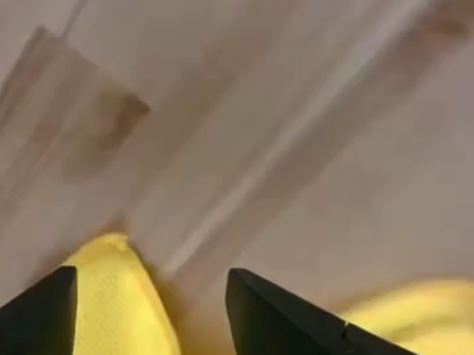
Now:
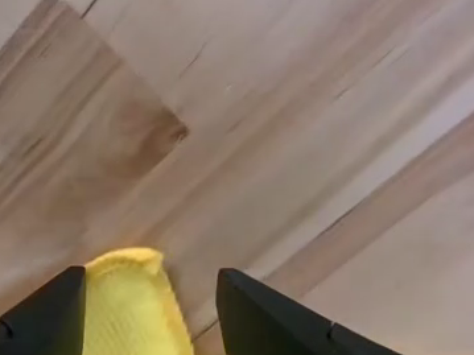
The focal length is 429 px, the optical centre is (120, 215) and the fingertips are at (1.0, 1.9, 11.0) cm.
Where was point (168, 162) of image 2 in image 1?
[136, 133]
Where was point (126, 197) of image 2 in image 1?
[110, 162]
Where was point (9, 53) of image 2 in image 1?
[17, 72]
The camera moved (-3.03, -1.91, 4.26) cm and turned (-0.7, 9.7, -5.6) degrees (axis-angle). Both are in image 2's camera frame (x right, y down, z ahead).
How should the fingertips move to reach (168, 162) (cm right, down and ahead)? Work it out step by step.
Match in image 1: (136, 133)
Lens distortion: small
With the camera's turn undone = (136, 133) rotated by (0.7, -9.7, 5.6) degrees = (71, 125)
Disparity in x = 71 − 168 = -97 px
Pixels from centre = 71 − 120 = -49 px
Depth = (focal length × move right − pixels from centre × move ahead) ÷ disparity = (429 × (-3.03) − (-49) × 4.26) ÷ (-97) = (-1299.87 − (-208.74)) ÷ (-97) = -1091.13 ÷ (-97) = 11.2 cm
Right of the camera = (x − centre x) × depth ÷ focal length = (168 − 120) × 11.2 ÷ 429 = 1.3 cm
Down from the camera = (y − centre y) × depth ÷ focal length = (162 − 215) × 11.2 ÷ 429 = -1.4 cm
From the fingertips = (right, down, depth) − fingertips = (1.3, -1.4, 11.2) − (1.0, 1.9, 11.0) = (0.3, -3.3, 0.2) cm
Would closing now pinch that exact spot? no
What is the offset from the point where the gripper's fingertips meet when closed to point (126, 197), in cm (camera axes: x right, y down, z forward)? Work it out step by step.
Match in image 1: (110, 162)
Lens distortion: small
With the camera's turn undone = (110, 162) rotated by (0.7, -9.7, 5.6) degrees = (42, 151)
Disparity in x = 42 − 126 = -84 px
Pixels from centre = 42 − 120 = -78 px
Depth = (focal length × move right − pixels from centre × move ahead) ÷ disparity = (429 × (-3.03) − (-78) × 4.26) ÷ (-84) = (-1299.87 − (-332.28)) ÷ (-84) = -967.59 ÷ (-84) = 11.5 cm
Right of the camera = (x − centre x) × depth ÷ focal length = (126 − 120) × 11.5 ÷ 429 = 0.2 cm
Down from the camera = (y − centre y) × depth ÷ focal length = (197 − 215) × 11.5 ÷ 429 = -0.5 cm
From the fingertips = (right, down, depth) − fingertips = (0.2, -0.5, 11.5) − (1.0, 1.9, 11.0) = (-0.8, -2.4, 0.5) cm
Would closing now pinch that exact spot? no
